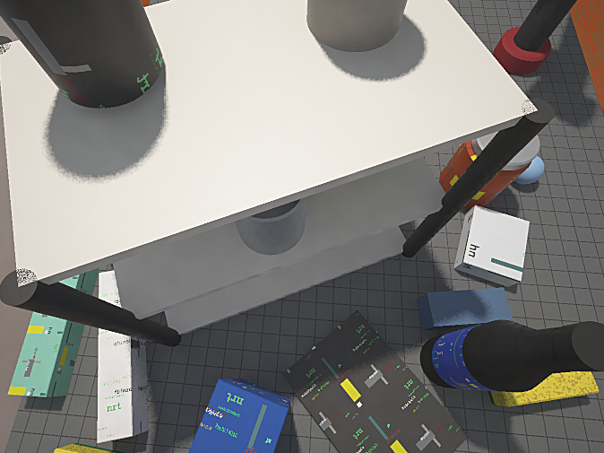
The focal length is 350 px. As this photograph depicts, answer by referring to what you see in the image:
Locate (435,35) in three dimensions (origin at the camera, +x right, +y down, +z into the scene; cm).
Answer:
(9.8, -14.0, 26.8)

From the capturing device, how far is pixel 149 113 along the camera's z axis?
0.765ft

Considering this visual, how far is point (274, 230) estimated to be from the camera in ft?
0.92

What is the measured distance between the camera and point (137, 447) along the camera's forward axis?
1.259 ft

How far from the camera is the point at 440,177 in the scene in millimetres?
529

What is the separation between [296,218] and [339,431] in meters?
0.27

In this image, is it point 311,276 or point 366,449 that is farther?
point 311,276

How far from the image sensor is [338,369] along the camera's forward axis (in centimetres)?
41.7

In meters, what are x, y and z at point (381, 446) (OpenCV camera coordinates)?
(0.088, 0.246, 0.386)

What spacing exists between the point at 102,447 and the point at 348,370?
300 millimetres

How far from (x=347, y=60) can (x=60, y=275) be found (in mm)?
234

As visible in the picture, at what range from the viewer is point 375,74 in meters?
0.25

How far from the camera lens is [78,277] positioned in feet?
1.38

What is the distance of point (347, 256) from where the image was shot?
47.6 cm

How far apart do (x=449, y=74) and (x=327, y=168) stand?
11.6 cm

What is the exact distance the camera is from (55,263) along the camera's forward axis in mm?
189

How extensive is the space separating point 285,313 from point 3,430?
28.79 inches

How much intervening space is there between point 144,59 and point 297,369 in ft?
1.16

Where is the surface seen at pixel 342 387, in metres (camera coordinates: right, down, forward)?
(0.048, 0.191, 0.410)
